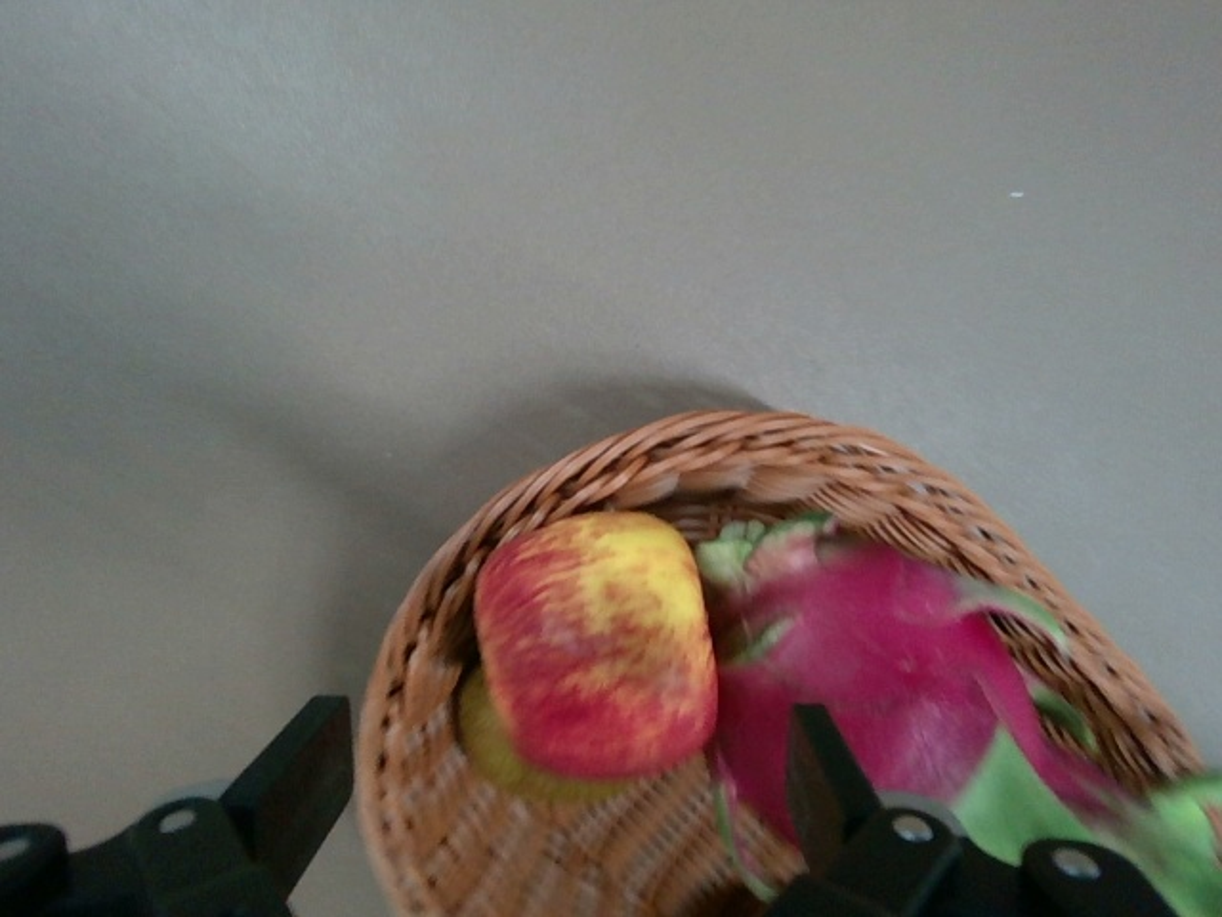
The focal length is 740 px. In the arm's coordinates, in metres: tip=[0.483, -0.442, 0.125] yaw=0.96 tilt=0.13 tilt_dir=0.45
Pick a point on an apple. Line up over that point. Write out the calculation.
Apple: at (596, 640)
Spot straight below the gripper: (568, 726)
Offset right in the picture ≈ 0.008 m
Offset up in the picture ≈ 0.020 m
Picture right, in the arm's axes = (cos(yaw), sin(yaw)) = (cos(0.96), sin(0.96)) = (0.574, 0.819)
Picture up, in the arm's axes = (-sin(yaw), cos(yaw)) = (-0.819, 0.574)
Move = offset right × picture right + offset up × picture up = 0.008 × (0.574, 0.819) + 0.020 × (-0.819, 0.574) = (-0.012, 0.018) m
Goal = tip + move = (0.483, -0.442) + (-0.012, 0.018) = (0.471, -0.424) m
Length of the move = √((-0.012)² + 0.018²) = 0.022 m
Already lined up (within 0.02 m)? 0.022 ≥ 0.02, so no
